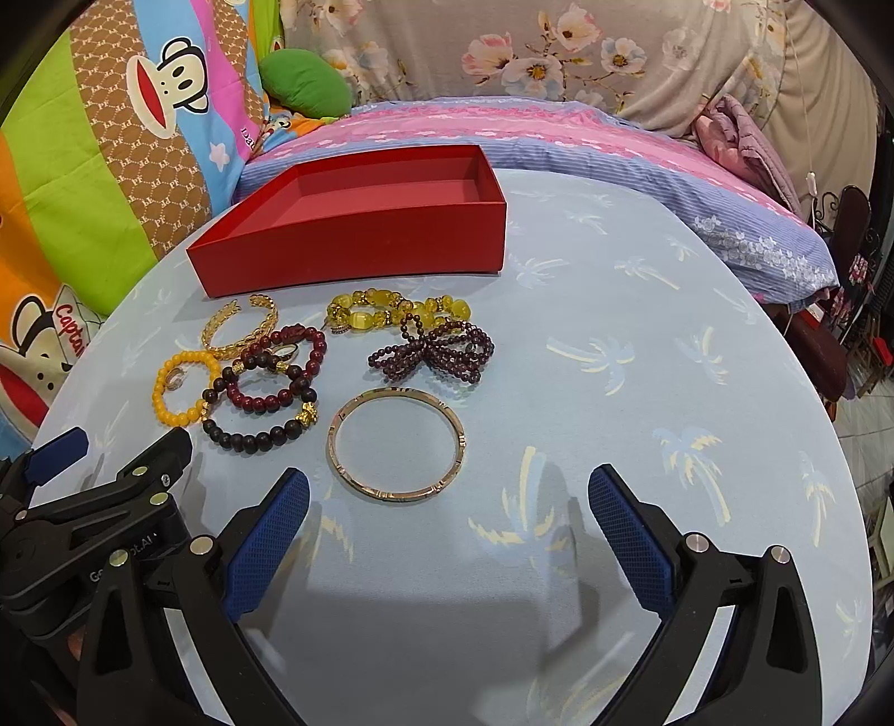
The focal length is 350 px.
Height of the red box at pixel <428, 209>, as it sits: 53mm
